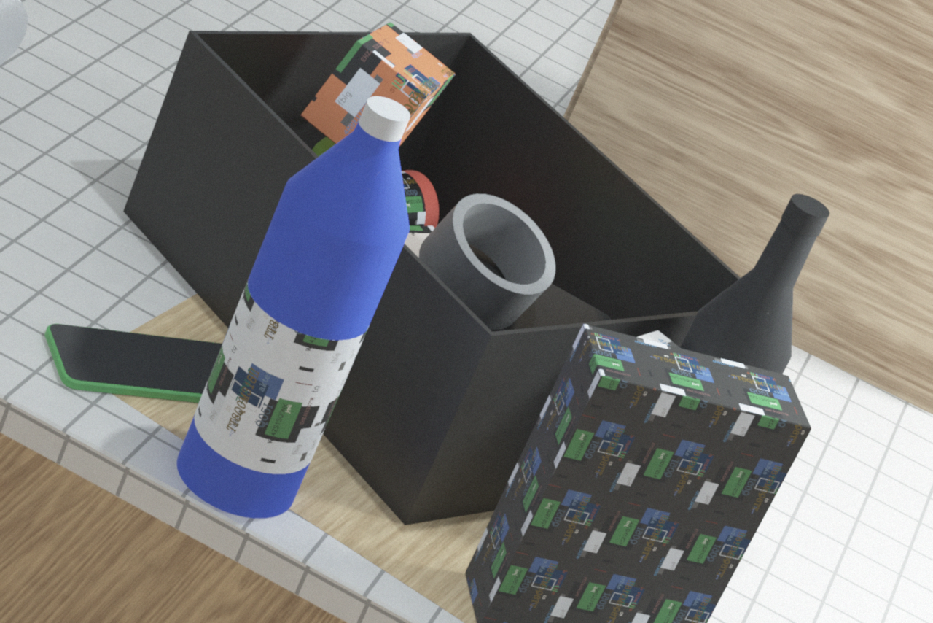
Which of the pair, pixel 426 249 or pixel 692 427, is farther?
pixel 426 249

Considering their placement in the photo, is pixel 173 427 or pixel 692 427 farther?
pixel 173 427

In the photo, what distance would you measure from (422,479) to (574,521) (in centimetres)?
14.4

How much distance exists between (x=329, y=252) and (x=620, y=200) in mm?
458

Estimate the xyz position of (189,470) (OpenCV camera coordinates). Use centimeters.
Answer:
(-19.3, 11.0, 183.7)

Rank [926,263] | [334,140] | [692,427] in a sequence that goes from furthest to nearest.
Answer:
[926,263], [334,140], [692,427]

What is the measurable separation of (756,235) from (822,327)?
104mm

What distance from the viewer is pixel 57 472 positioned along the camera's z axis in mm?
3060

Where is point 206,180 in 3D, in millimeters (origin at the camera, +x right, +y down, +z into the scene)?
(-201, -101, 2044)

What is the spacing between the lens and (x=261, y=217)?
1998mm

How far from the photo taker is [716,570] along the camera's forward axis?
6.003 ft

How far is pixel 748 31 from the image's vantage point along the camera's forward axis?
2.274 meters

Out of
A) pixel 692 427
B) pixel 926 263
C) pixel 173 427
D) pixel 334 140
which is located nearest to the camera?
pixel 692 427

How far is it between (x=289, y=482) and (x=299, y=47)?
1.452 feet

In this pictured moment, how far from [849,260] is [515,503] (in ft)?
2.051

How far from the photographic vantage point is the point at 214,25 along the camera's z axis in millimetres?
2485

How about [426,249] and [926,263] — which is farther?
[926,263]

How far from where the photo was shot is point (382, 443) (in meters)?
1.914

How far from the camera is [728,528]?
1.811 m

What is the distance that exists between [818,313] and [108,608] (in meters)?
0.938

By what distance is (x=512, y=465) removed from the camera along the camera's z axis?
6.363 feet

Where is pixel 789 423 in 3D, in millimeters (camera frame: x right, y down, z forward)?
(216, 75, 1769)

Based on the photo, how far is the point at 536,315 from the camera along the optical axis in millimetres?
2051
